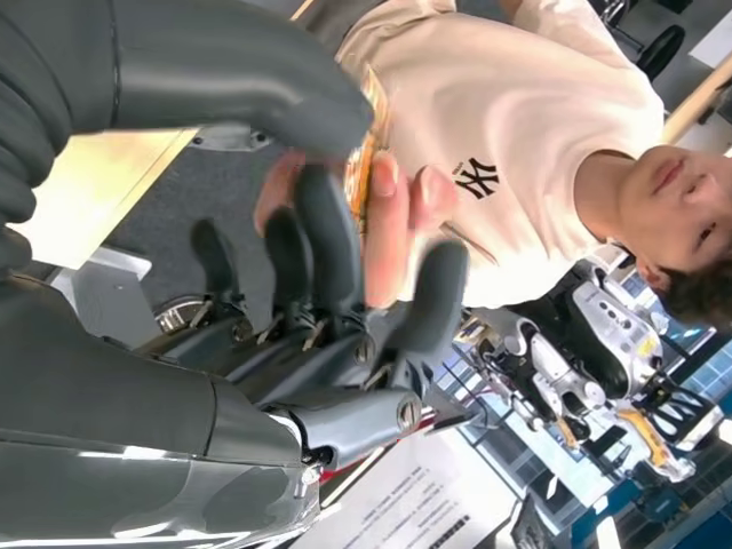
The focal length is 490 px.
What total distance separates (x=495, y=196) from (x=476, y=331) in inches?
68.03

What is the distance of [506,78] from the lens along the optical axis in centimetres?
69.4

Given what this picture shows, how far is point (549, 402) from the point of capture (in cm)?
352.8

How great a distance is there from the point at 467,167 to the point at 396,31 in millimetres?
294

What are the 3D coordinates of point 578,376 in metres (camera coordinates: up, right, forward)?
(-0.325, 0.672, 1.546)

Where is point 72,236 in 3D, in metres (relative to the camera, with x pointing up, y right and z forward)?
(0.039, -0.298, 0.498)

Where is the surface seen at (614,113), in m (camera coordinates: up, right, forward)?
(0.214, 0.332, 0.654)

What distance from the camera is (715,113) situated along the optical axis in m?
2.524

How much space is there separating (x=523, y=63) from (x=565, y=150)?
0.146 m

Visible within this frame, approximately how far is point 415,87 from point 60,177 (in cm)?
49.3

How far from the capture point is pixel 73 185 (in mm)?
466

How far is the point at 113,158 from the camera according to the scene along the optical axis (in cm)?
47.3

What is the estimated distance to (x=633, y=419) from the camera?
1637 millimetres

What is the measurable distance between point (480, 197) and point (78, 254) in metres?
0.498

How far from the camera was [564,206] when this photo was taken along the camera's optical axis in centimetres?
65.0

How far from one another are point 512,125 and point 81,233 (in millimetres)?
549

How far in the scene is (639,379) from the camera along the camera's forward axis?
5.216 ft

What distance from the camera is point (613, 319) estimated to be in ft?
5.365
